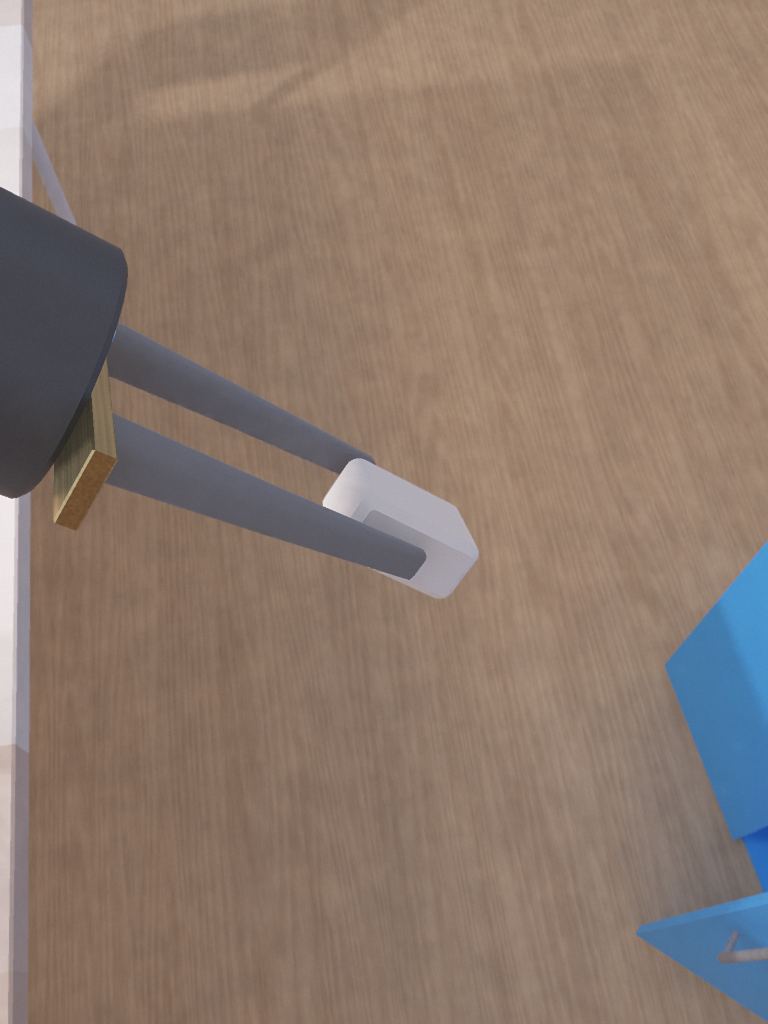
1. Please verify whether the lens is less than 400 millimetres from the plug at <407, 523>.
Yes
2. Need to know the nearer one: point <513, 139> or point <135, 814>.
Point <135, 814>
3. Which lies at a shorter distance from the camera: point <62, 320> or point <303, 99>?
Point <62, 320>
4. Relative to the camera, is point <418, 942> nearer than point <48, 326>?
No
